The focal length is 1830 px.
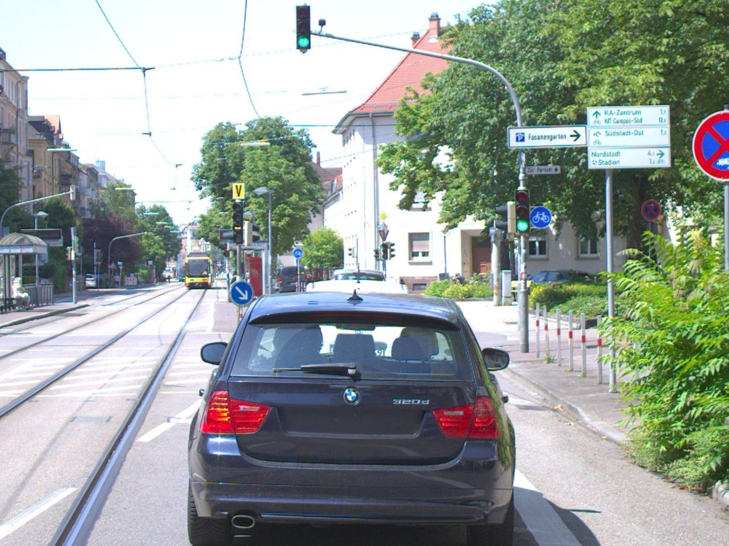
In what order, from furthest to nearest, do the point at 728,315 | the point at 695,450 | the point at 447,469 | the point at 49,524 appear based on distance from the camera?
the point at 728,315 → the point at 695,450 → the point at 49,524 → the point at 447,469

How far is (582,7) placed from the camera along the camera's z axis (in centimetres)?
5219

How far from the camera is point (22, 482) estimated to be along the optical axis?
13.3 metres

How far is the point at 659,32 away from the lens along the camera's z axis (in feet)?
141

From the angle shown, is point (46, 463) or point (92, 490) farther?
point (46, 463)

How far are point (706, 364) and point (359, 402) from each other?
597 centimetres

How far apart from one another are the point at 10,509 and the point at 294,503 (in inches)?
135

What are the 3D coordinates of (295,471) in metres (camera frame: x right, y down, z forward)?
(-0.34, 0.96, 8.96)

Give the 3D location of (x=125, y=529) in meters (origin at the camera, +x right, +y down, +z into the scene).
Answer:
(-1.41, 1.51, 10.83)

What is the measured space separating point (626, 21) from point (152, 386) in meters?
22.4

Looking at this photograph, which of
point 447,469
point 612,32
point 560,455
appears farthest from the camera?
point 612,32

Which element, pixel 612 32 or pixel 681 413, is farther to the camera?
pixel 612 32

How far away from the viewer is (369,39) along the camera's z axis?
34.4 meters

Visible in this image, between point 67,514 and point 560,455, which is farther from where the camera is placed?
point 560,455

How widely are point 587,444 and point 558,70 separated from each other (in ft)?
114

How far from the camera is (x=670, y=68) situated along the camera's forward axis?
41.0 m

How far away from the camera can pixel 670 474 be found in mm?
14445

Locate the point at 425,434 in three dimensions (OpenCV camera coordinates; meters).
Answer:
(0.30, 0.79, 9.00)

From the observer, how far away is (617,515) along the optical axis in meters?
12.2

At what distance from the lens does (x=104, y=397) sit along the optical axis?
21857mm

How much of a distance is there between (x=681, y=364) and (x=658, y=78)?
2665 cm

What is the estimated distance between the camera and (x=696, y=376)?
14.0 meters

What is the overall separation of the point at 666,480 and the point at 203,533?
18.4 feet
